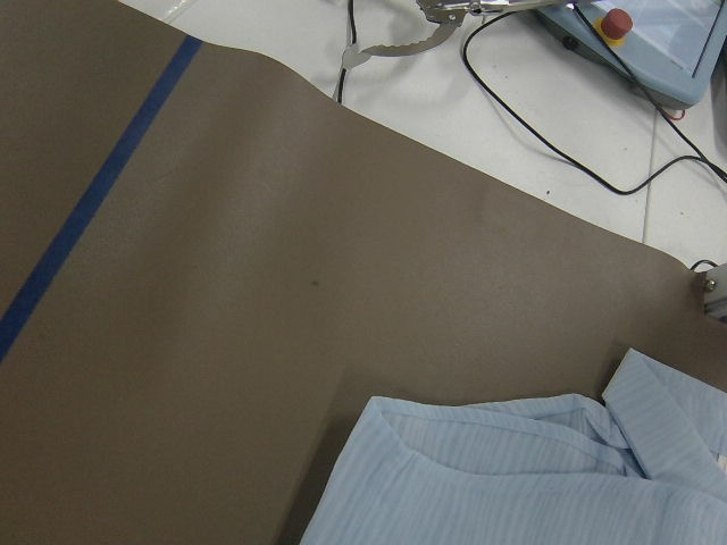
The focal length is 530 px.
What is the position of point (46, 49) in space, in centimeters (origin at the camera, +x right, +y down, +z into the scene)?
(-17.3, -12.3, 28.6)

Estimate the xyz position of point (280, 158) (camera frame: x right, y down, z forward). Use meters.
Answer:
(-0.048, -0.067, 0.304)

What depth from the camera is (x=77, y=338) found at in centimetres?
24.1

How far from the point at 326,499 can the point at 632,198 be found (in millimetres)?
434

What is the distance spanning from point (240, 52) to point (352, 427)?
0.750 ft

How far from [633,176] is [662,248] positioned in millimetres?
79

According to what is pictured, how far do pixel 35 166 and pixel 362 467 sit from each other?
8.68 inches

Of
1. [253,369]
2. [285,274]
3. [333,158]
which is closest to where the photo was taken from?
[253,369]

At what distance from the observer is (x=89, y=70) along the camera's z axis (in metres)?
0.289

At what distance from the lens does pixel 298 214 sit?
0.295 m

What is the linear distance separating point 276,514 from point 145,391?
0.270 ft

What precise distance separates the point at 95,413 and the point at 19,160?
13.2cm

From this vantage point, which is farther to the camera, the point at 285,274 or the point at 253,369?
the point at 285,274

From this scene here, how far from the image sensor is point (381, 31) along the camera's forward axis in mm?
503

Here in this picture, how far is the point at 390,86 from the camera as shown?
0.481 metres

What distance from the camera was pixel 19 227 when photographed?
251mm

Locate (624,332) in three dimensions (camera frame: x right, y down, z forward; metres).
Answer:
(0.163, 0.036, 0.332)

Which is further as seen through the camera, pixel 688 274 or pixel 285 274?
pixel 688 274

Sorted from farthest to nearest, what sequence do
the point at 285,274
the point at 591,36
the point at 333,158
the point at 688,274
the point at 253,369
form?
the point at 591,36 > the point at 688,274 > the point at 333,158 > the point at 285,274 > the point at 253,369

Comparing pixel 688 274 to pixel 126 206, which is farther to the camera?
pixel 688 274

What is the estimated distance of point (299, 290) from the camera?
0.280 meters

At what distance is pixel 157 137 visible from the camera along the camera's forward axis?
28.6 cm

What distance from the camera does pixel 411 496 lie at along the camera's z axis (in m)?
0.260
